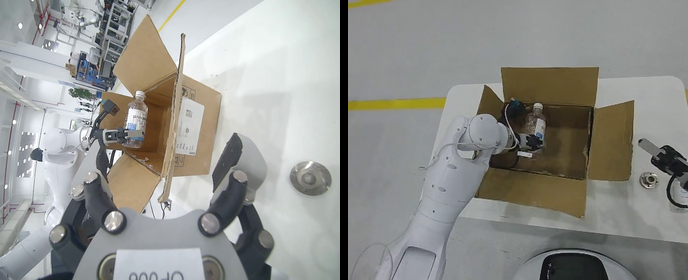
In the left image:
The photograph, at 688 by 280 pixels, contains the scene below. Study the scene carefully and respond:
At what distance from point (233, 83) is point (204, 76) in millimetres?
116

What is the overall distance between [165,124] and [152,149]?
0.425ft

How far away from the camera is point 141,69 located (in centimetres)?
34.8

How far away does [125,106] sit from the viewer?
50.3 centimetres

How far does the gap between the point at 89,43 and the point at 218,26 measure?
560.3 centimetres

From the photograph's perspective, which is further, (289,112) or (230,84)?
(230,84)

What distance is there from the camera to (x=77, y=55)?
504.8 centimetres

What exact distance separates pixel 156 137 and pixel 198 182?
285 mm

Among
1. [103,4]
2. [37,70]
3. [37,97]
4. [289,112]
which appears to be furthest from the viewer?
[37,97]

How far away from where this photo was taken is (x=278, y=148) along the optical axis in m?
0.229

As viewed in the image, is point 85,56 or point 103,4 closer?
point 103,4

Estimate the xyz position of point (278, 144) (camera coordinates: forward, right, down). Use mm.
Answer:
(230, 223, 13)

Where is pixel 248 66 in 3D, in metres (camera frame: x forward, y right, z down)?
(0.297, 0.210, -0.177)

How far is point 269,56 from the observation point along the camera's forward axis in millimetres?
257

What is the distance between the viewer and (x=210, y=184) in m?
0.352

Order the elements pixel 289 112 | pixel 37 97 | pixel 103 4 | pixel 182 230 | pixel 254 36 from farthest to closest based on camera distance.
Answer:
pixel 37 97 → pixel 103 4 → pixel 254 36 → pixel 289 112 → pixel 182 230

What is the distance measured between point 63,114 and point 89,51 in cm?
353.1

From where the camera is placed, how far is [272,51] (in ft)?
0.827

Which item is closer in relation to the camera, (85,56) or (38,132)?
(85,56)

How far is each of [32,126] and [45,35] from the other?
4266 millimetres

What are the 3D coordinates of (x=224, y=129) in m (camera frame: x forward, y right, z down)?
(0.336, 0.163, -0.020)

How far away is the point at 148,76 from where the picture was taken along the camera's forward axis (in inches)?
13.75

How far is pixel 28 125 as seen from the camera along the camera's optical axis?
5.891m
